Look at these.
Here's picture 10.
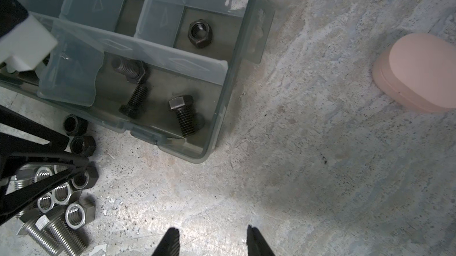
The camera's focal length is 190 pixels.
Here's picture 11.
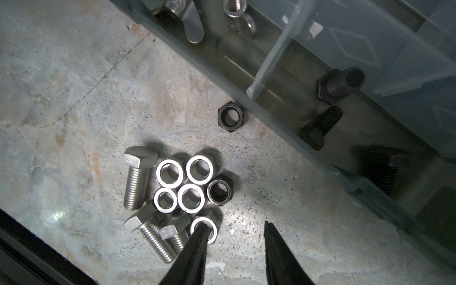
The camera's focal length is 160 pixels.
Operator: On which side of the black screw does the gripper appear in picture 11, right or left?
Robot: Left
